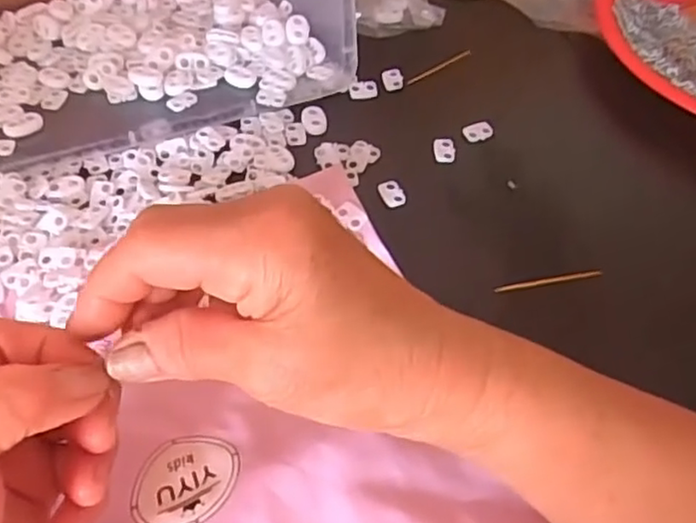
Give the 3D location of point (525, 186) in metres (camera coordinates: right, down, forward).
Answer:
(0.109, -0.046, 0.407)

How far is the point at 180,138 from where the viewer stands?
410 mm

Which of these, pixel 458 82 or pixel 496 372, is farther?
pixel 458 82

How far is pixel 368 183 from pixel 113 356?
8.23 inches

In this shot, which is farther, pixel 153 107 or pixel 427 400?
pixel 153 107

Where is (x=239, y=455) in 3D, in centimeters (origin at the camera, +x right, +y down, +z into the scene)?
(-4.7, 8.4, 29.0)

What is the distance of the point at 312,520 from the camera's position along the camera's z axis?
0.27 metres

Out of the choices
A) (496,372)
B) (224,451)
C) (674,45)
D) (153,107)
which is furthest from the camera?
(674,45)

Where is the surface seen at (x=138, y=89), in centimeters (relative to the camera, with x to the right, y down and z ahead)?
(-13.2, -10.9, 42.4)

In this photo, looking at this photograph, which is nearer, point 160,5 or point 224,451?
point 224,451

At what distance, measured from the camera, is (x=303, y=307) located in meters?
0.20

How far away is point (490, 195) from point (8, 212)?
274mm

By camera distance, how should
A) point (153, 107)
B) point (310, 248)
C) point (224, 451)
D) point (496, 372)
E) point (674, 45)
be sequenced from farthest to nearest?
point (674, 45)
point (153, 107)
point (224, 451)
point (496, 372)
point (310, 248)

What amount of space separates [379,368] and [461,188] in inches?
8.64

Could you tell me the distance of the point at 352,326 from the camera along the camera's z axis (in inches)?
7.97

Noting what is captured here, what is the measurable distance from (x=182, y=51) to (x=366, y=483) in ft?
0.99

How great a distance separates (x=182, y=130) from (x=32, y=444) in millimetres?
221

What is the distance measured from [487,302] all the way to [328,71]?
7.37 inches

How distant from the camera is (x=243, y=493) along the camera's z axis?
10.84 inches

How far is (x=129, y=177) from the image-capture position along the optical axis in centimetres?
39.3

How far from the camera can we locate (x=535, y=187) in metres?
0.41

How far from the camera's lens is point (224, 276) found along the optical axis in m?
0.20

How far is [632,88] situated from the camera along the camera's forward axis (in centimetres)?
45.0
